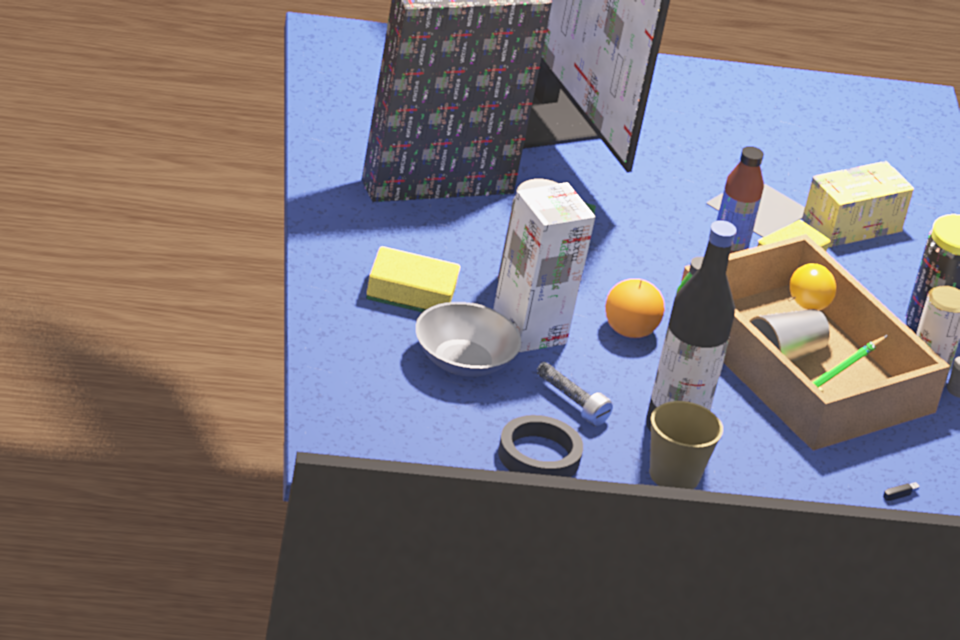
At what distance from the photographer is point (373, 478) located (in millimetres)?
4070

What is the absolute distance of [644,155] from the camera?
496.3cm

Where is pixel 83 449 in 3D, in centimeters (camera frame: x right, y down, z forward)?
(-61.8, 20.2, 566.6)

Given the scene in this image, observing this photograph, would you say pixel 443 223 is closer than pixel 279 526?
Yes

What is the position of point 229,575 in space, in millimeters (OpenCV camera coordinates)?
(-378, 386, 5484)

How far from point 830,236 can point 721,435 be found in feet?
1.906

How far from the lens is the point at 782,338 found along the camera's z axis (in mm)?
4560

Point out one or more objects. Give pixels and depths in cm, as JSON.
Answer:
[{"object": "bowl", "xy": [467, 338], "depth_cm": 455.5}]

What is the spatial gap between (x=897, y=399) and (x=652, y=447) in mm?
357

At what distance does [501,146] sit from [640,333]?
0.354 metres

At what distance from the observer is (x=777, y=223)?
4.878m

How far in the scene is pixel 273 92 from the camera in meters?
6.556

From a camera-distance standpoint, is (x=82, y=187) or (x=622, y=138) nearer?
(x=622, y=138)

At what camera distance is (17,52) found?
6.527m

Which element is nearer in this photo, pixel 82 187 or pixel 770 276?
pixel 770 276

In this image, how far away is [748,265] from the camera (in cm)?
469.3

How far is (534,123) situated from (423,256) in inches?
16.36

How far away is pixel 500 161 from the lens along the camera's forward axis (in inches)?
188.81
